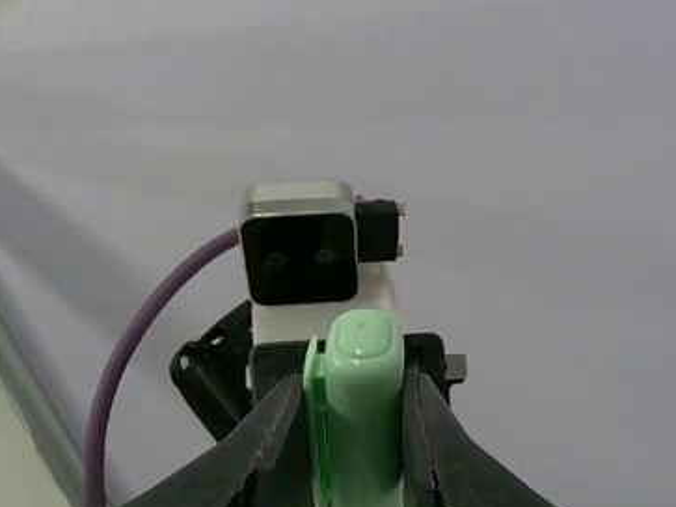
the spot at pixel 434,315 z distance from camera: 649 mm.
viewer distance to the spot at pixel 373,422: 132 mm.
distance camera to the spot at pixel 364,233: 276 mm.
